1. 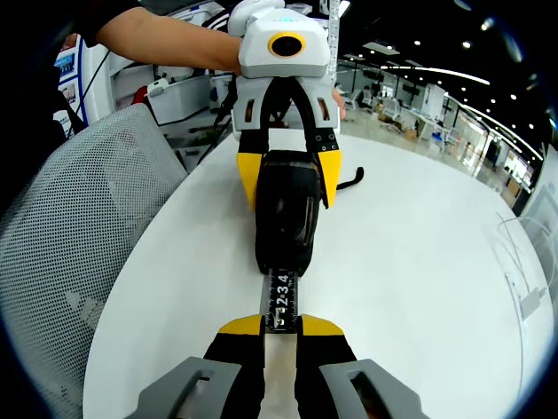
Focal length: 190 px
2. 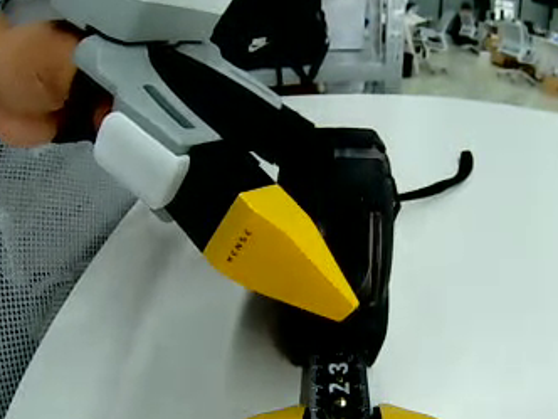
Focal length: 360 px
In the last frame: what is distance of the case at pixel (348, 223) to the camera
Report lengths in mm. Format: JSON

{"value_mm": 133}

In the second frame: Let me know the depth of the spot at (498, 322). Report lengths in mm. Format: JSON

{"value_mm": 149}

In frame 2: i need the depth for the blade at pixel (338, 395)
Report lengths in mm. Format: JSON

{"value_mm": 114}

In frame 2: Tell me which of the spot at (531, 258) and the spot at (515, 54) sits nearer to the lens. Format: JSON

{"value": "spot at (531, 258)"}

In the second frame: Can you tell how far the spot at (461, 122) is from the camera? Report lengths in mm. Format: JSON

{"value_mm": 373}

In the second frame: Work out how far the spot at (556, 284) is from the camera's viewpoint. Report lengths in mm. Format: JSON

{"value_mm": 158}

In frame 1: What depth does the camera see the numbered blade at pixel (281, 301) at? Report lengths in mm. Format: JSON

{"value_mm": 124}

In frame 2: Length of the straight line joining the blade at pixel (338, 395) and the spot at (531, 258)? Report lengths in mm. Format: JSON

{"value_mm": 157}

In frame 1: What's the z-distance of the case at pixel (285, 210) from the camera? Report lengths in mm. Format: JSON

{"value_mm": 126}

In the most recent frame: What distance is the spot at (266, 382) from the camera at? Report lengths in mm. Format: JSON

{"value_mm": 145}

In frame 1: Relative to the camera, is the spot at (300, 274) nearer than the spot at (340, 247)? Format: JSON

{"value": true}

